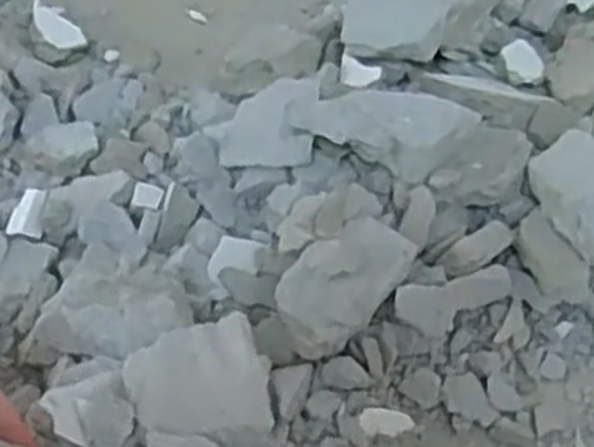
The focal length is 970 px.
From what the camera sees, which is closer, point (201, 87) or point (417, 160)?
point (417, 160)

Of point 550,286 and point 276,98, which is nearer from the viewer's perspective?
point 550,286

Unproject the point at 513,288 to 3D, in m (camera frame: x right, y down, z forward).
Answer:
(0.139, 0.042, 0.618)

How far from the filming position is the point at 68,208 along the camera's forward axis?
0.67 meters

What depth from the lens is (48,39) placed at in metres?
0.77

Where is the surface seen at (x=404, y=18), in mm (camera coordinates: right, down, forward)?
(75, -142, 683)

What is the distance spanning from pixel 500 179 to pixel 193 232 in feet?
0.68

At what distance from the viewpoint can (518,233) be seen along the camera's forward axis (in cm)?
61.3

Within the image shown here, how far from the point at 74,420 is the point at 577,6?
47.3 cm

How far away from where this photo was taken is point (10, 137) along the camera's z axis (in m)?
0.70

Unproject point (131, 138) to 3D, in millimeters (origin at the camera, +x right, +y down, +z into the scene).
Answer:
(-116, -60, 699)

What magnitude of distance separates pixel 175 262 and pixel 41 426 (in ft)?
0.47

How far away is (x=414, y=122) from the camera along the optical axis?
61.5cm

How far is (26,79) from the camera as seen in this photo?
0.75 metres

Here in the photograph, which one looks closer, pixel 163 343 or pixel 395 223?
pixel 163 343

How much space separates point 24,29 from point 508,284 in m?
0.43

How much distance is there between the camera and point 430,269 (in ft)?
2.01

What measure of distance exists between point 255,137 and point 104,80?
0.16 meters

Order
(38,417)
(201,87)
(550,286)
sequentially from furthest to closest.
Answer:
1. (201,87)
2. (550,286)
3. (38,417)

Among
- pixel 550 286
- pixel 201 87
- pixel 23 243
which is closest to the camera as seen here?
pixel 550 286

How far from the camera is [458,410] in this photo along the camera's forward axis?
588mm

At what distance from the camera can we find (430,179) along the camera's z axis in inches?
24.84

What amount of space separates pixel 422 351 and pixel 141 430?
182 mm
